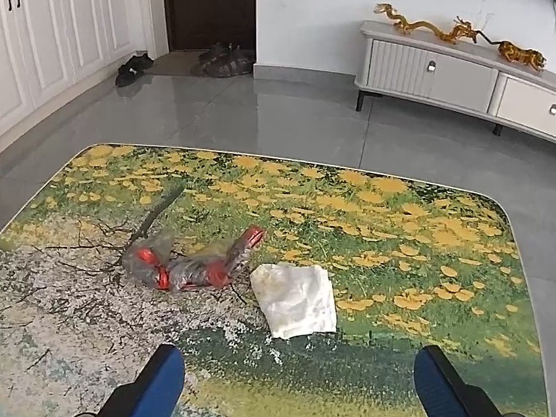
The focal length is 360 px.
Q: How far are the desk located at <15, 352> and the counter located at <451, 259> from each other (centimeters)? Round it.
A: It's about 42 cm.
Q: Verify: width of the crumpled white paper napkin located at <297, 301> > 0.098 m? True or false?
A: false
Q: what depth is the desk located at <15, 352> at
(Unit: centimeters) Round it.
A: Its depth is about 23 cm.
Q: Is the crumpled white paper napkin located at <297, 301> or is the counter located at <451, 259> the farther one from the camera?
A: the counter
